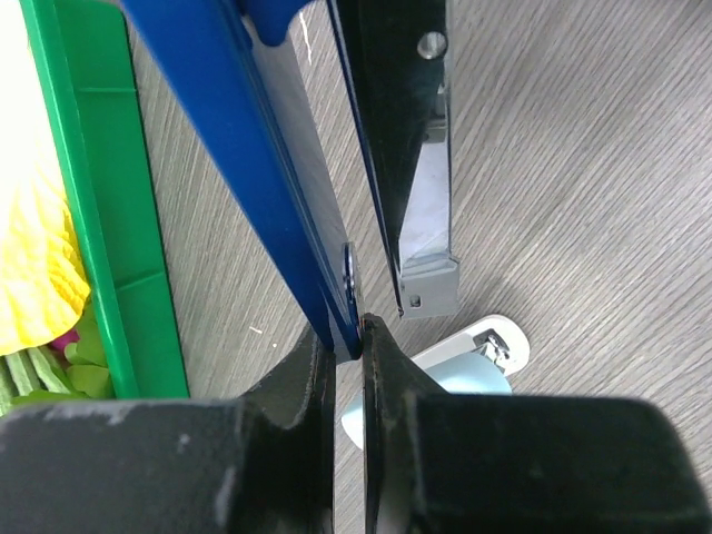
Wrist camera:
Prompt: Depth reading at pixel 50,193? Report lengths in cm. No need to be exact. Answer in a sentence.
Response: Pixel 50,193 has a depth from the camera of 25 cm.

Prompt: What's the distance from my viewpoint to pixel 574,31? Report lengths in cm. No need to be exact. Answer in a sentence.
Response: The z-distance from the camera to pixel 574,31 is 16 cm.

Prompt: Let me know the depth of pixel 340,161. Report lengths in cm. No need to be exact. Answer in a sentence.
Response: The distance between the lens and pixel 340,161 is 23 cm.

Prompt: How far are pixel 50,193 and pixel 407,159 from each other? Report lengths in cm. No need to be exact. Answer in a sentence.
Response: Pixel 407,159 lies at a distance from pixel 50,193 of about 25 cm.

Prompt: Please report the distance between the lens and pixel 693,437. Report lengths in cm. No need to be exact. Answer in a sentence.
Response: The camera is separated from pixel 693,437 by 19 cm.

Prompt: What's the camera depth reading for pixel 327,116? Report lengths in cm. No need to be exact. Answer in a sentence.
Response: The estimated depth of pixel 327,116 from the camera is 22 cm.

